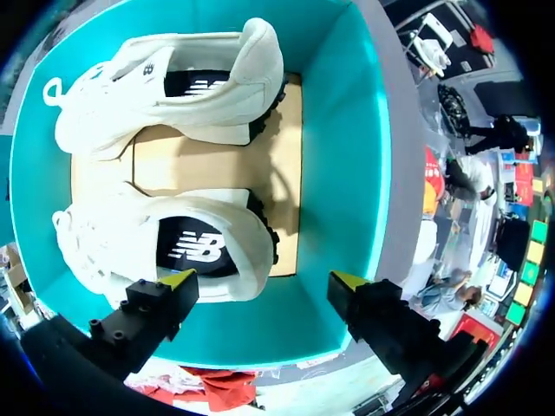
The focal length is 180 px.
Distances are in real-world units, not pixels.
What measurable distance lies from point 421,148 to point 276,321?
392 millimetres

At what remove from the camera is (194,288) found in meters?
0.102

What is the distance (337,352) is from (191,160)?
243 mm

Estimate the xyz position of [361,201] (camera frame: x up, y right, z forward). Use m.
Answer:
(0.003, 0.059, 0.108)

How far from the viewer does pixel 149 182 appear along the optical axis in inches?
7.38

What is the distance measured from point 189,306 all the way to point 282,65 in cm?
17.3

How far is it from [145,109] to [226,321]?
187 millimetres

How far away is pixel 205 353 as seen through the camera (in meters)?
0.101

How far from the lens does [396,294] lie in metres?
0.064

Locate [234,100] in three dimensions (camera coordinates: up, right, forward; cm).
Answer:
(7.3, -2.4, 11.1)

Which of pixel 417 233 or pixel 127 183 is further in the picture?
pixel 417 233

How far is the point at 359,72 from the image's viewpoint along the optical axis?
91 millimetres

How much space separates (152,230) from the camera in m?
0.118

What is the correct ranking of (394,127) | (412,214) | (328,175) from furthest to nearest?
(412,214)
(394,127)
(328,175)

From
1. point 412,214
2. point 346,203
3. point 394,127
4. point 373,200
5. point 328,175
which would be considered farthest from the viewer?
point 412,214

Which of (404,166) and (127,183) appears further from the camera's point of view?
(404,166)

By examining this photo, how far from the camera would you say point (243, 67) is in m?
0.084

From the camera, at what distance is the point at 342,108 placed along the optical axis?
0.394 feet

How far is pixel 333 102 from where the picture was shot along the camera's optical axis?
13.3cm

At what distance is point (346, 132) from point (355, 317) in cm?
12.1

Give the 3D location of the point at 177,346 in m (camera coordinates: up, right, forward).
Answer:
(-0.112, -0.074, 0.101)

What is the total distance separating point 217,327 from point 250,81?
0.192 m

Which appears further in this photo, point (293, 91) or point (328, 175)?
point (293, 91)
